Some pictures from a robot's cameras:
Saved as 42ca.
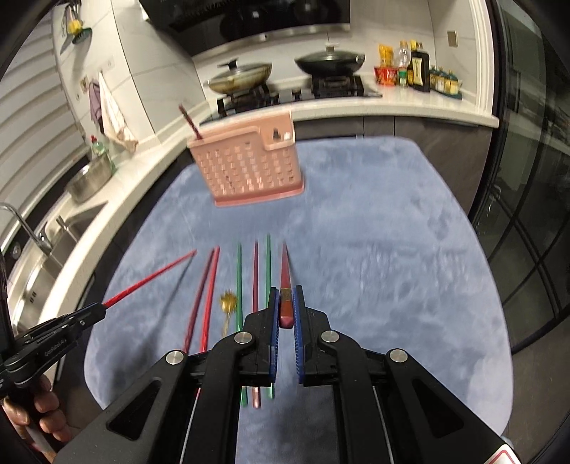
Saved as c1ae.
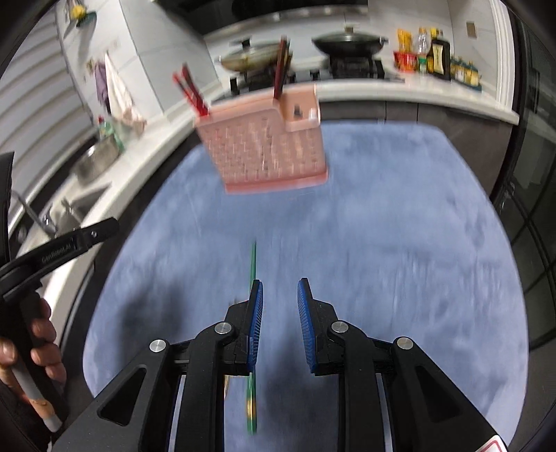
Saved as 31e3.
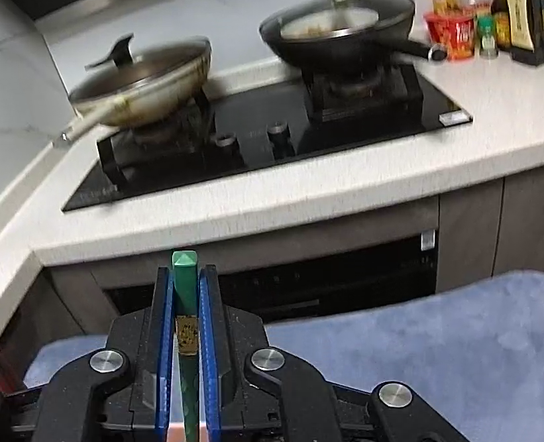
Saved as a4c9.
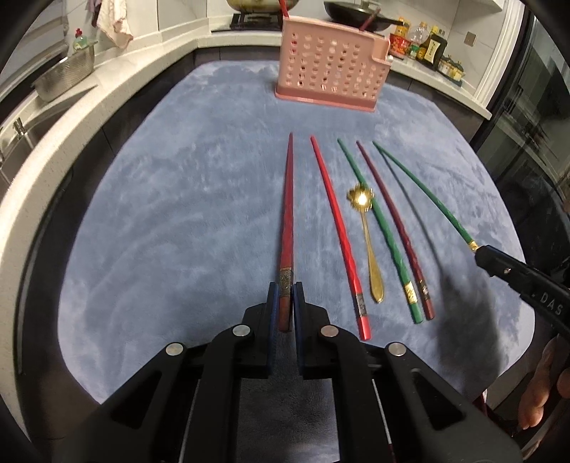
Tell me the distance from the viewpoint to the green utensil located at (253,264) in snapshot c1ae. 27.1 centimeters
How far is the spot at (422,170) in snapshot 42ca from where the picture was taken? 39.3 centimeters
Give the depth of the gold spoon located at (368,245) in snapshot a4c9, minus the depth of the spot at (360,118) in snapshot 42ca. -46.0 centimeters
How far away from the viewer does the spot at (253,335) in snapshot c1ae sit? 7.8 centimeters
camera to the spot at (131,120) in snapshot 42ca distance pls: 66.7 centimeters
